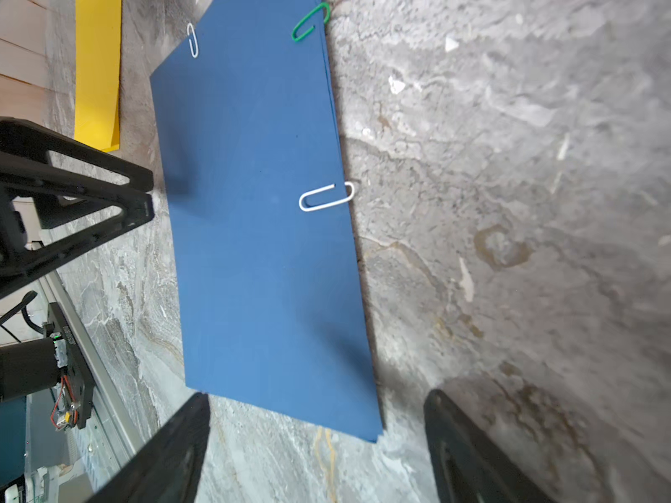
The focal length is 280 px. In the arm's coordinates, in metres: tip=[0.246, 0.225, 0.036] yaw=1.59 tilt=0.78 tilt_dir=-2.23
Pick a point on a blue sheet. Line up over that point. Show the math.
Blue sheet: pixel (266, 260)
Where the gripper would land: (359, 379)
Offset right in the picture ≈ -0.054 m
Offset up in the picture ≈ 0.044 m
Picture right, in the arm's axes = (cos(yaw), sin(yaw)) = (cos(1.59), sin(1.59)) = (-0.019, 1.000)
Picture up, in the arm's axes = (-sin(yaw), cos(yaw)) = (-1.000, -0.019)
Move = offset right × picture right + offset up × picture up = -0.054 × (-0.019, 1.000) + 0.044 × (-1.000, -0.019) = (-0.043, -0.055) m
New position = tip + move = (0.246, 0.225) + (-0.043, -0.055) = (0.203, 0.170) m
Distance to move = √((-0.043)² + (-0.055)²) = 0.070 m
Lined up before the move (within 0.02 m)? 0.070 ≥ 0.02, so no
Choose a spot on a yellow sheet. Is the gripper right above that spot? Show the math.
Yellow sheet: pixel (105, 81)
Where the gripper would land: (359, 379)
Offset right in the picture ≈ -0.292 m
Offset up in the picture ≈ 0.208 m
Picture right, in the arm's axes = (cos(yaw), sin(yaw)) = (cos(1.59), sin(1.59)) = (-0.019, 1.000)
Picture up, in the arm's axes = (-sin(yaw), cos(yaw)) = (-1.000, -0.019)
Move = offset right × picture right + offset up × picture up = -0.292 × (-0.019, 1.000) + 0.208 × (-1.000, -0.019) = (-0.202, -0.296) m
New position = tip + move = (0.246, 0.225) + (-0.202, -0.296) = (0.044, -0.071) m
Distance to move = √((-0.202)² + (-0.296)²) = 0.358 m
Lined up (within 0.02 m)? 0.358 ≥ 0.02, so no
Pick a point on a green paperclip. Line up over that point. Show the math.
Green paperclip: pixel (306, 18)
Where the gripper would land: (359, 379)
Offset right in the picture ≈ -0.025 m
Offset up in the picture ≈ 0.147 m
Picture right, in the arm's axes = (cos(yaw), sin(yaw)) = (cos(1.59), sin(1.59)) = (-0.019, 1.000)
Picture up, in the arm's axes = (-sin(yaw), cos(yaw)) = (-1.000, -0.019)
Move = offset right × picture right + offset up × picture up = -0.025 × (-0.019, 1.000) + 0.147 × (-1.000, -0.019) = (-0.147, -0.028) m
New position = tip + move = (0.246, 0.225) + (-0.147, -0.028) = (0.099, 0.197) m
Distance to move = √((-0.147)² + (-0.028)²) = 0.150 m
Lined up before the move (within 0.02 m)? 0.150 ≥ 0.02, so no
